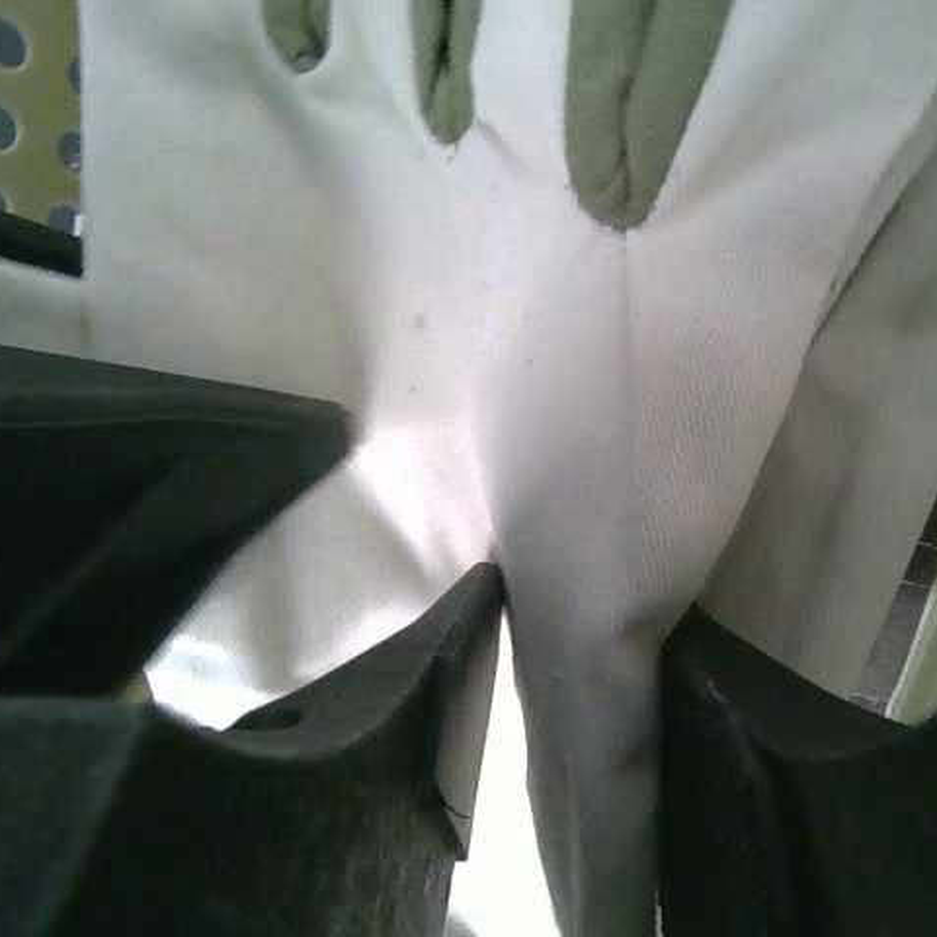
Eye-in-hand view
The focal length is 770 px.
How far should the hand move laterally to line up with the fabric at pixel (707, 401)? 0.8 inches to the right
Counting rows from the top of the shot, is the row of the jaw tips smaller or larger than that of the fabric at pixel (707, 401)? larger
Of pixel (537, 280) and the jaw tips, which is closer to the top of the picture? pixel (537, 280)
